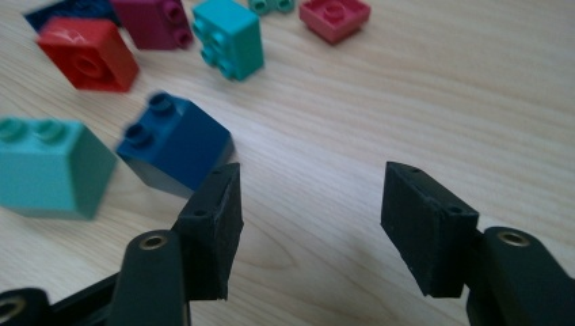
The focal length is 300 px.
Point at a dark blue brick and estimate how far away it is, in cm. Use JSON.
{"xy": [178, 143], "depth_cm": 11.3}
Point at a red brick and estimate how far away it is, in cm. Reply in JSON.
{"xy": [88, 53], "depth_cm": 13.3}
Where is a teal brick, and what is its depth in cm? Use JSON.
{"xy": [50, 167], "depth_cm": 10.8}
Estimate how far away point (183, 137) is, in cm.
11.5
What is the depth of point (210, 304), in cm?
10.4
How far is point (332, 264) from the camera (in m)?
0.110
